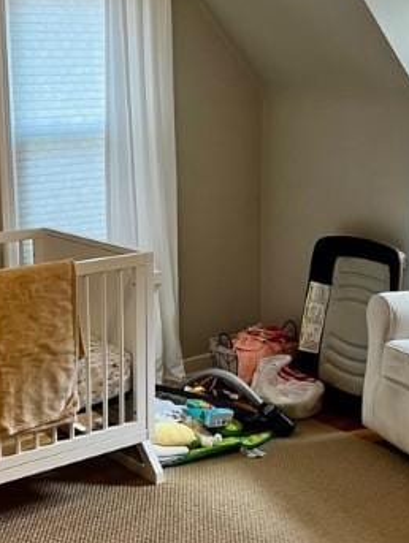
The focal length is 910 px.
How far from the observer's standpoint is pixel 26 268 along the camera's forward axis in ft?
9.36

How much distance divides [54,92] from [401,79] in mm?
1478

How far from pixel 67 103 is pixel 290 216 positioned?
1.29 metres

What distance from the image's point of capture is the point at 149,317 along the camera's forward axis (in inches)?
129

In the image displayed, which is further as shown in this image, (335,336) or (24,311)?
(335,336)

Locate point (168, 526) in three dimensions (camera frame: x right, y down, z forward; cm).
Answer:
(-12, 86, 307)

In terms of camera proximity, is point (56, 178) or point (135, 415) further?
point (56, 178)

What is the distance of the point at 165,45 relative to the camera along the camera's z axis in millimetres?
4135

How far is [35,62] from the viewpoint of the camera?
12.7ft

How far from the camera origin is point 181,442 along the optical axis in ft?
11.8

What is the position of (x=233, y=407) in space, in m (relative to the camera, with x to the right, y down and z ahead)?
(0.12, 0.59, 3.98)

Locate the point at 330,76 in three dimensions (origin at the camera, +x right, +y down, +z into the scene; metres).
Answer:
(0.57, -0.89, 4.21)

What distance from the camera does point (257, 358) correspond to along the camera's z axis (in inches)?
170

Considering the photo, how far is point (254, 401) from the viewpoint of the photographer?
12.9ft

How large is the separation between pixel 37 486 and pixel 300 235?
6.27 feet

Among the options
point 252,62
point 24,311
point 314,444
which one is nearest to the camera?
point 24,311

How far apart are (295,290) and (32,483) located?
181 cm

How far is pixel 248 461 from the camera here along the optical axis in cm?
360

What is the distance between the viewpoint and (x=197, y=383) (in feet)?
13.7

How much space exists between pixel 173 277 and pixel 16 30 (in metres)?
1.34

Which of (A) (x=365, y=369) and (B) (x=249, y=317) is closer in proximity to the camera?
(A) (x=365, y=369)

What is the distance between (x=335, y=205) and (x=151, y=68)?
3.54 feet

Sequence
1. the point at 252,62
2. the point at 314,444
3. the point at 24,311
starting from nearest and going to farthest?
the point at 24,311
the point at 314,444
the point at 252,62
